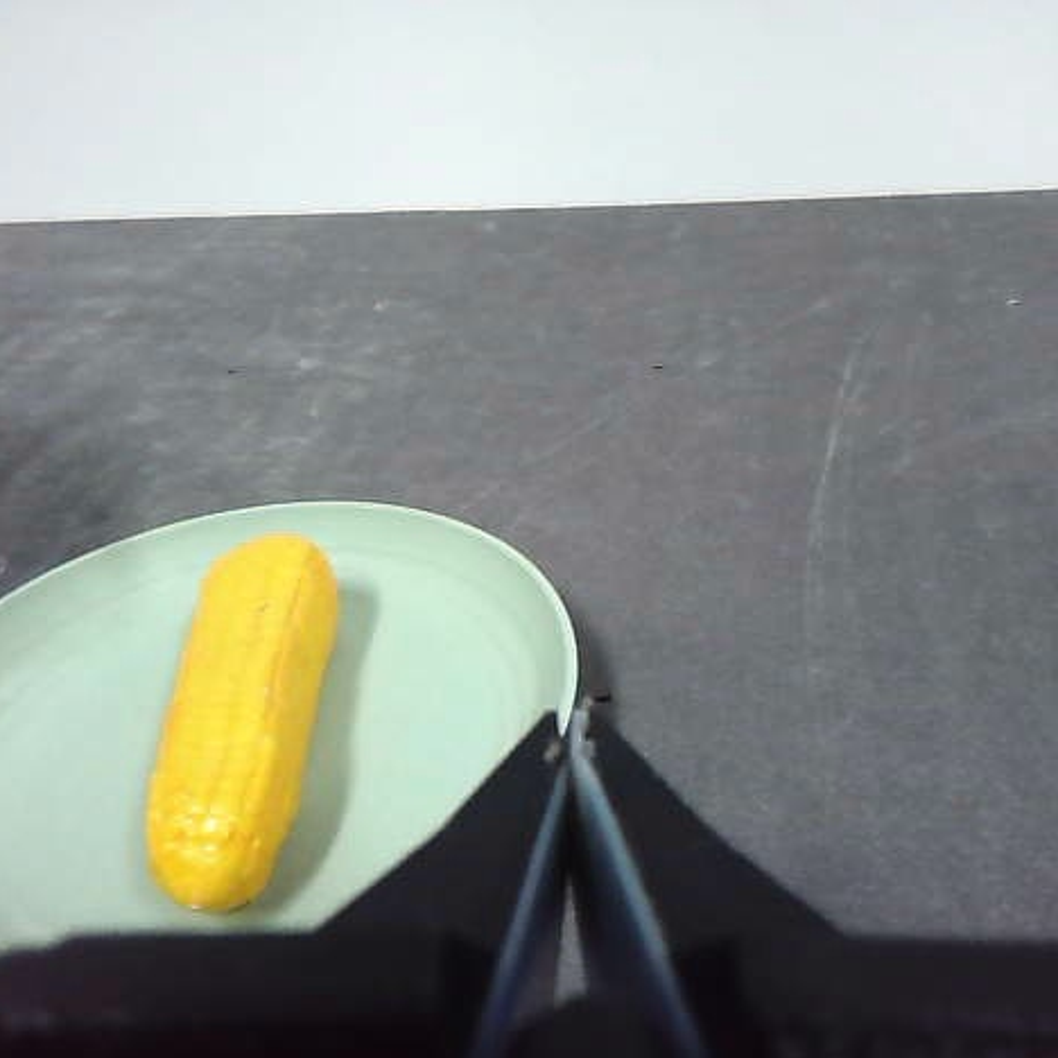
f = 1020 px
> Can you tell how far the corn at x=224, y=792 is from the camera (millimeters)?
about 242 millimeters
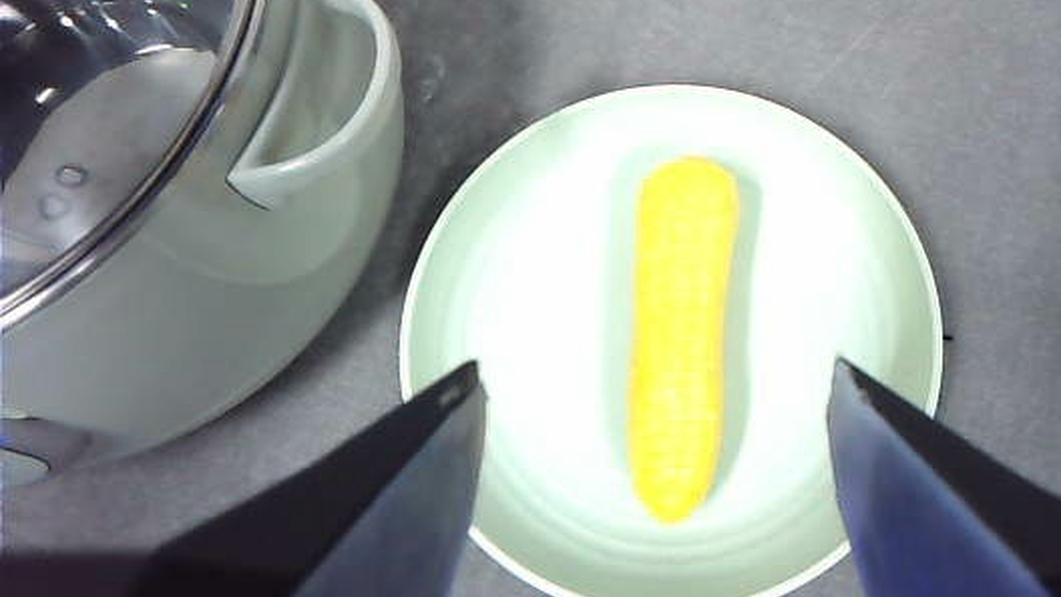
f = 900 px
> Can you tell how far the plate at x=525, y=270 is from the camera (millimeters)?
about 367 millimeters
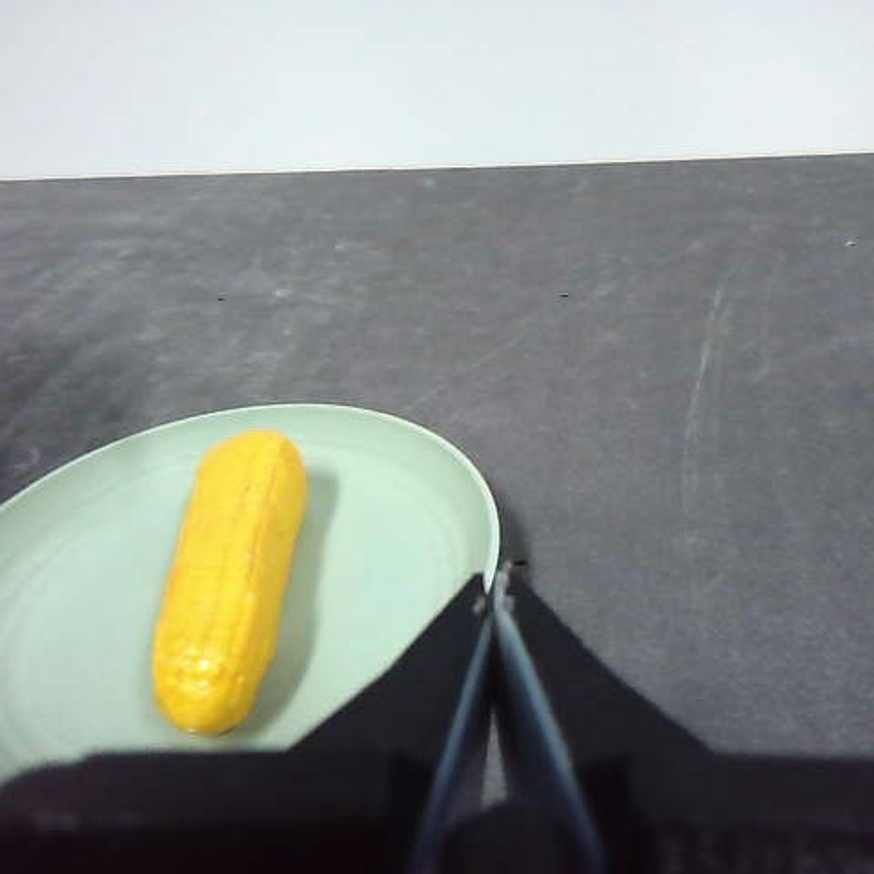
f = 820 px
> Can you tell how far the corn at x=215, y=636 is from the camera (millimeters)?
about 242 millimeters
